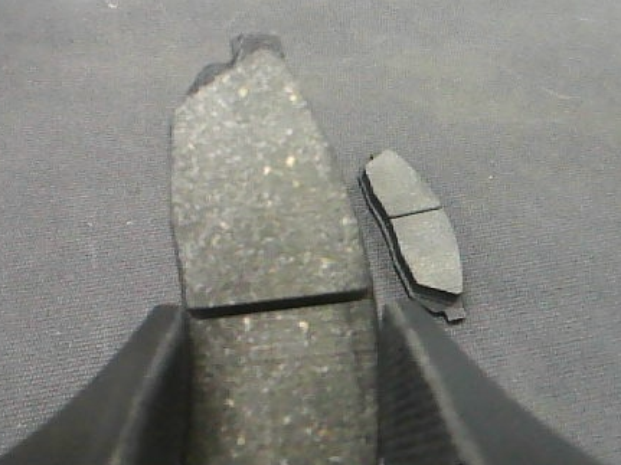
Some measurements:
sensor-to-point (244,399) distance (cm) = 12.1
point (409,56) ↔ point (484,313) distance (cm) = 20.6
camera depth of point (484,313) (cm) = 37.4
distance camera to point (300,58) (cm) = 48.1
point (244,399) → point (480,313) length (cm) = 27.1
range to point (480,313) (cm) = 37.3
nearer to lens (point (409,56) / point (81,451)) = point (81,451)
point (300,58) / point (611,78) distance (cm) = 22.0
